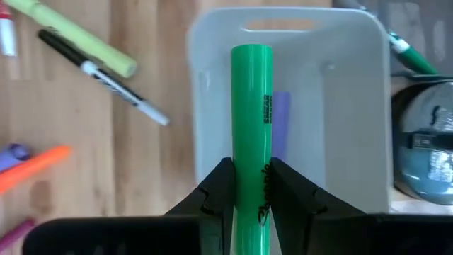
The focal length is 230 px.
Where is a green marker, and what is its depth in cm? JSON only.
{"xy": [250, 55], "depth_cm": 9.1}
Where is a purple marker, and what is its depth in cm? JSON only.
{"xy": [15, 154], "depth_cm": 19.6}
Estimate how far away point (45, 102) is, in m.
0.210
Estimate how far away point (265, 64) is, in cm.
9.4
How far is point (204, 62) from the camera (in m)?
0.211
